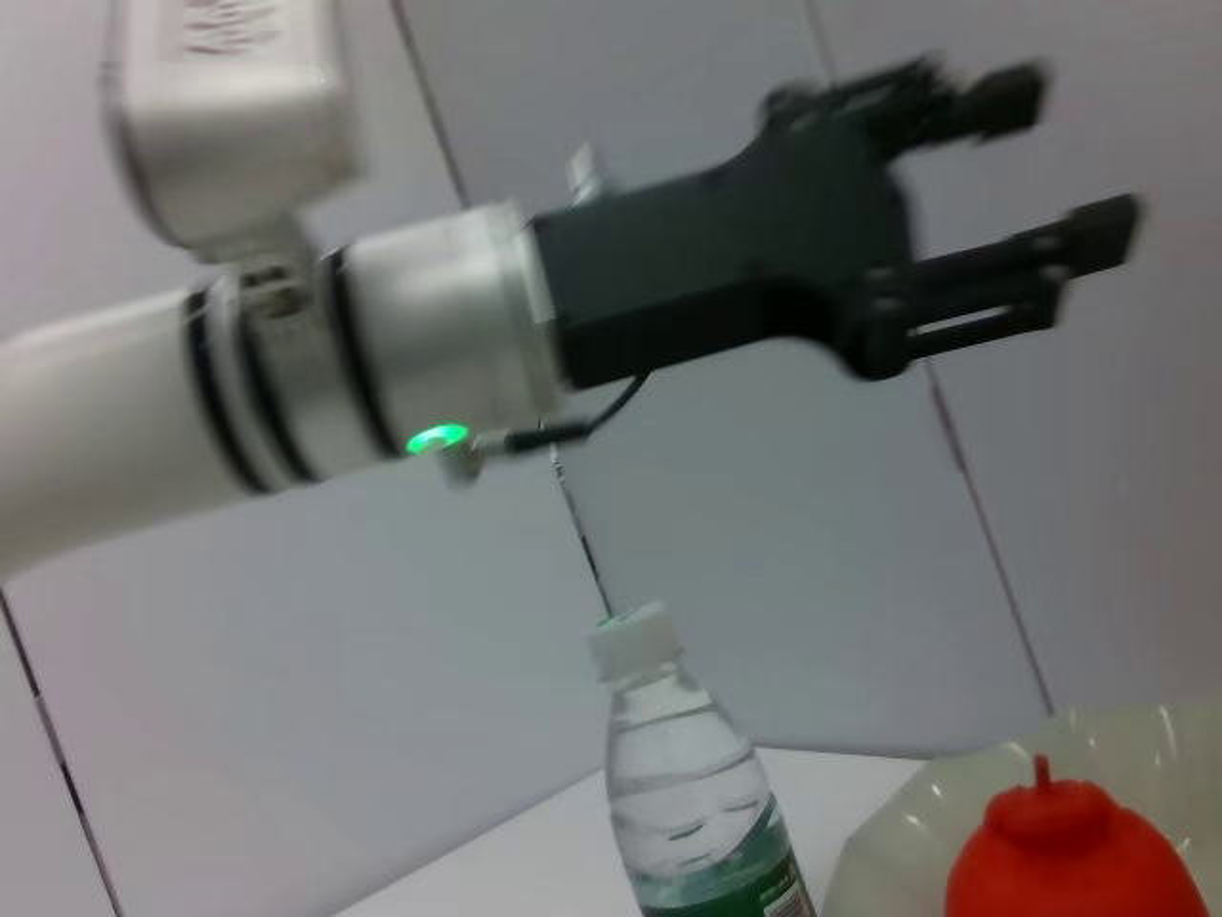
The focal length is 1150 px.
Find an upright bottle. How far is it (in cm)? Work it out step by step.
Position in the image: (692, 784)
Opposite edges: (608, 801), (755, 752)
Apparent size = √((755 − 608)² + (801 − 752)²) = 155 px
True size ≈ 5.6 cm
Distance = focal length × true size / apparent size = 1150 × 5.6 / 155 = 41.5 cm
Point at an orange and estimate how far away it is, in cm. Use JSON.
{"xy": [1070, 862], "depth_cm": 39.6}
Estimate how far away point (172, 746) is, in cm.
78.4
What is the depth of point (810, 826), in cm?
65.4
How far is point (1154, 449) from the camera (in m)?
0.516
